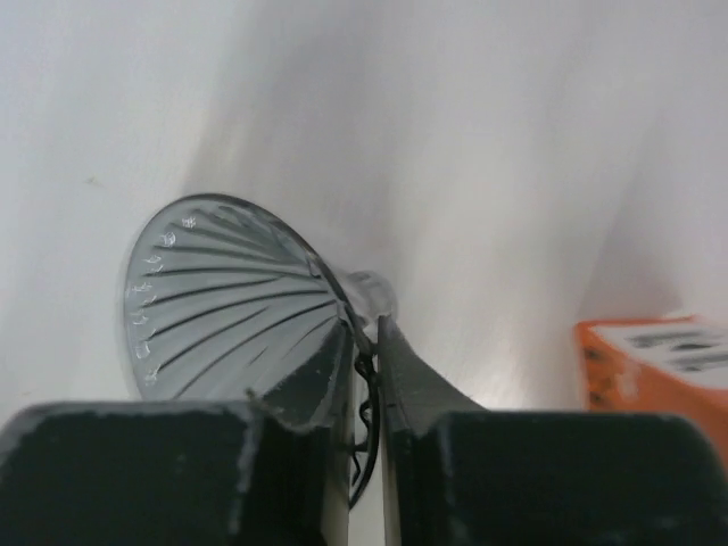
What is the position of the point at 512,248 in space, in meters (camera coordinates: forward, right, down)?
(0.206, 0.066, -0.012)

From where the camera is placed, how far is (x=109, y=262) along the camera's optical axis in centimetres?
21.9

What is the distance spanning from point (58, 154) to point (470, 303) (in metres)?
0.21

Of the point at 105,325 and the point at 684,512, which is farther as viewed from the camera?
the point at 105,325

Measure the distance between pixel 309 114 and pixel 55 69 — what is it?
130 millimetres

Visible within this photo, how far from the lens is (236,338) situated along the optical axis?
7.45 inches

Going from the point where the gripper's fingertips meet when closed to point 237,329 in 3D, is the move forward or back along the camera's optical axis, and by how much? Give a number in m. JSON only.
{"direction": "forward", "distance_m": 0.039}

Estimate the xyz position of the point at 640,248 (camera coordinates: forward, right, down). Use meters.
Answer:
(0.202, 0.125, -0.012)

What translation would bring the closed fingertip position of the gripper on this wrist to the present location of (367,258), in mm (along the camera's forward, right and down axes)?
(61, 1, -25)

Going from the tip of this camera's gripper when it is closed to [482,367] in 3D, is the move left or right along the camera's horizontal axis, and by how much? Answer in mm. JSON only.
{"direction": "right", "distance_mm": 55}

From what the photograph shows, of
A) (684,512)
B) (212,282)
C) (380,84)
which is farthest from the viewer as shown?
(380,84)

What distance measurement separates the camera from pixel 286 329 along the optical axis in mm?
187

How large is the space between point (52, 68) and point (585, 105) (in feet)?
0.84

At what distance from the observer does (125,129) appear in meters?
0.22

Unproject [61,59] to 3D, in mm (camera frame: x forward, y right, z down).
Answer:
(217, -151, -106)

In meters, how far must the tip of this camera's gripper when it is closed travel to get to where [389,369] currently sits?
0.05

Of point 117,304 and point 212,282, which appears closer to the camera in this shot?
point 212,282

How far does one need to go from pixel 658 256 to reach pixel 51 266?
0.29 meters

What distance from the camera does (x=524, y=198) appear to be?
0.20m

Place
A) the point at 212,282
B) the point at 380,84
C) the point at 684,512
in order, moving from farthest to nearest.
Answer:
the point at 380,84, the point at 212,282, the point at 684,512

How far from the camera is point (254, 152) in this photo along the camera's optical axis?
0.697ft

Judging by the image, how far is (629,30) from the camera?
199 mm

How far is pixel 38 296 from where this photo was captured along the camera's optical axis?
222 millimetres

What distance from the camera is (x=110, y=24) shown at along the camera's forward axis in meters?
0.21

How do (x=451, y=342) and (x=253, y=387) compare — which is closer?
(x=253, y=387)

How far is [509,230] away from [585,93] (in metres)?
0.07

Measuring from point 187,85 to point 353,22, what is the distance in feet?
0.28
